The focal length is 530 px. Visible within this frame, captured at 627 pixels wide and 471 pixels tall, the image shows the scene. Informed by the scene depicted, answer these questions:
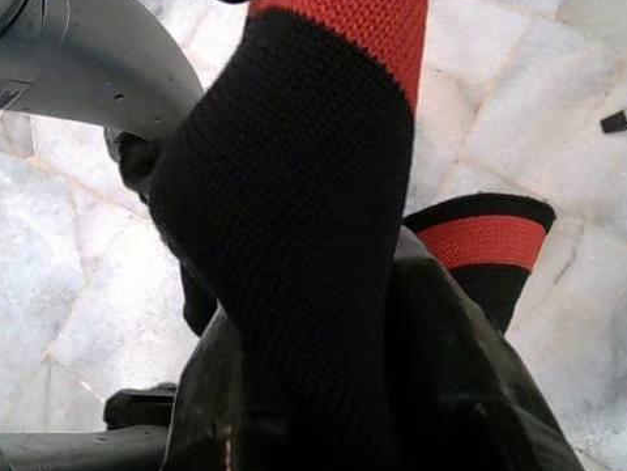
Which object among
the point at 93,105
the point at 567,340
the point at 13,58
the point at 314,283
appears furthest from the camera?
the point at 567,340

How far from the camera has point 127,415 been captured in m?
0.39

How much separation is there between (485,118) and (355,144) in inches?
31.70

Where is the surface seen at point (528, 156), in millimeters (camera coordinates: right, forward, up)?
(316, 786, 117)

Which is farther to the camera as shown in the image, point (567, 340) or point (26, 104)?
point (567, 340)

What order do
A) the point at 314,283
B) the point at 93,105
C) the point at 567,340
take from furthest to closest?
the point at 567,340 → the point at 93,105 → the point at 314,283

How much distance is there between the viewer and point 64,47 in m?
0.26

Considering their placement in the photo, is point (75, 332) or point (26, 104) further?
point (75, 332)

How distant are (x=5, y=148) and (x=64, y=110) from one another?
728 millimetres

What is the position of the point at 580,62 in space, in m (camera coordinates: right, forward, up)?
(0.408, 0.813, 0.265)

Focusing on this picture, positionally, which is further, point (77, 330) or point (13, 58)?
point (77, 330)

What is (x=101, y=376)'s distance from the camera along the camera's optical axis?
819 mm

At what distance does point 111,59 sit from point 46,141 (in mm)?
696

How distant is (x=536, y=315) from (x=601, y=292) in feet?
0.31

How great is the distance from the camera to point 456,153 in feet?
2.60

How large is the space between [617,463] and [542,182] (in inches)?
15.12

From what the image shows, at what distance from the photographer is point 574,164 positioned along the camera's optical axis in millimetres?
779

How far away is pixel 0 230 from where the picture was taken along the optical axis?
0.89 metres

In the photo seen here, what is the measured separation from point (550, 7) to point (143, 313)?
80.4 centimetres

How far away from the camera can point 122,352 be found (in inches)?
32.24

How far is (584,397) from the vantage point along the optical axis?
2.341 ft

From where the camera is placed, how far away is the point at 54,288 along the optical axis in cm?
85.4

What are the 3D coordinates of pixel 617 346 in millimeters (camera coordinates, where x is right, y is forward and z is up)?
(409, 725, -148)
